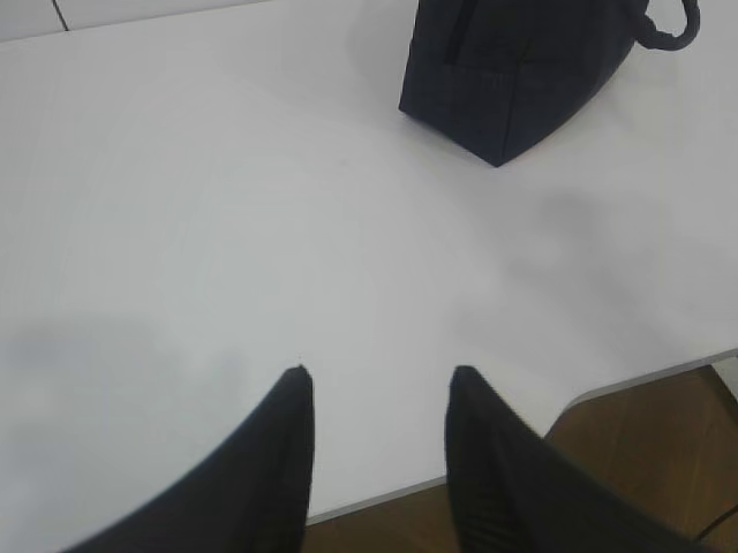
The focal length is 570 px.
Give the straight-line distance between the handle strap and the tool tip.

40cm

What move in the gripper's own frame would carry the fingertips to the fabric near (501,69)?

right by 10cm, up by 5cm, forward by 38cm

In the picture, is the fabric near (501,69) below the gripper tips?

no

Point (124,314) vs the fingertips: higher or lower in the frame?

higher

